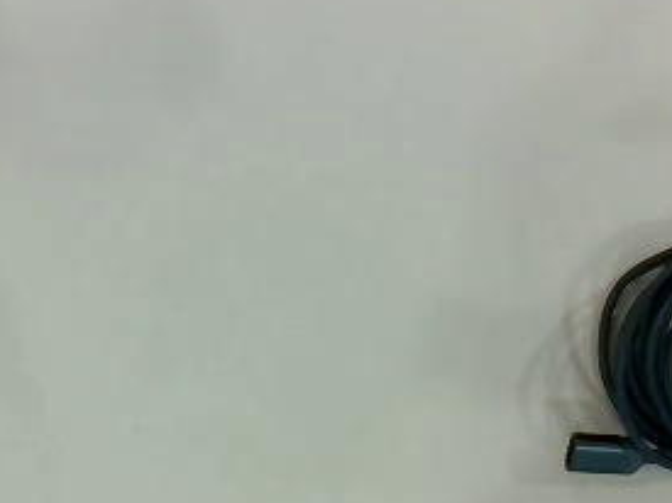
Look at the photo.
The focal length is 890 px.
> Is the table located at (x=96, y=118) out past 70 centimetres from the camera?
No
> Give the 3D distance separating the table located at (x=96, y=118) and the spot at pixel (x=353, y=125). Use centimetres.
The table located at (x=96, y=118) and the spot at pixel (x=353, y=125) sit about 11.6 centimetres from each other.
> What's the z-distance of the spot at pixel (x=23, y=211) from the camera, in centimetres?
Looking through the camera, the spot at pixel (x=23, y=211) is about 38.4 centimetres away.
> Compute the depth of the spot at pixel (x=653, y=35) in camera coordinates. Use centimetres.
The depth of the spot at pixel (x=653, y=35) is 40.9 centimetres.
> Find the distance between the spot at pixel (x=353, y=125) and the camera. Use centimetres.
The spot at pixel (x=353, y=125) lies at roughly 39.6 centimetres from the camera.
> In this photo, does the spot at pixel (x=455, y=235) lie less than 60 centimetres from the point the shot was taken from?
Yes
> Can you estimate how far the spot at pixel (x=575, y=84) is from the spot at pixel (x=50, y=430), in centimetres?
The real-world distance between the spot at pixel (x=50, y=430) and the spot at pixel (x=575, y=84) is approximately 28.9 centimetres.
